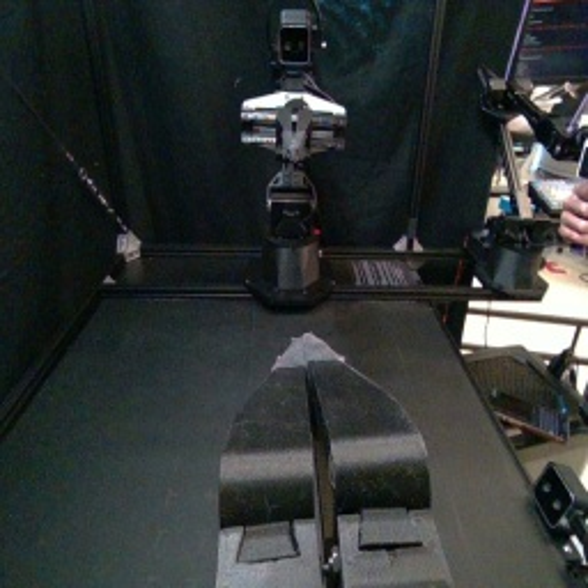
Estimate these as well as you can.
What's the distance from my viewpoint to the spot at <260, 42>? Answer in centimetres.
The spot at <260, 42> appears at a camera distance of 87.1 cm.

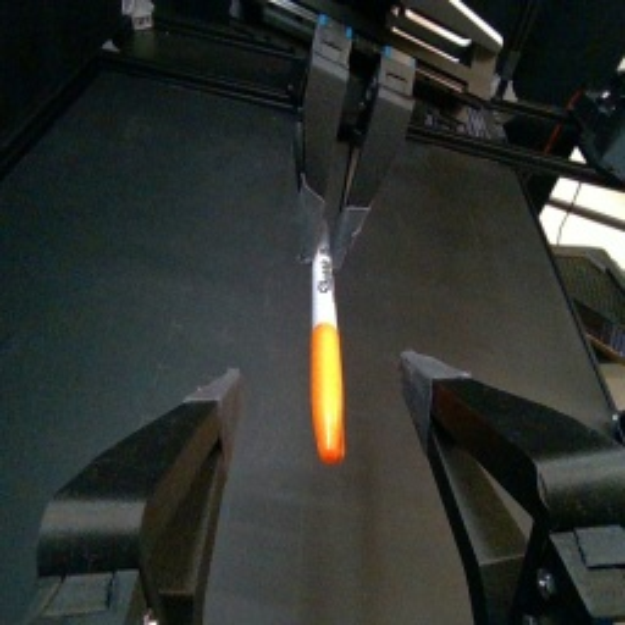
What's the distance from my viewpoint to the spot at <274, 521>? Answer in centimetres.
The spot at <274, 521> appears at a camera distance of 31.4 cm.

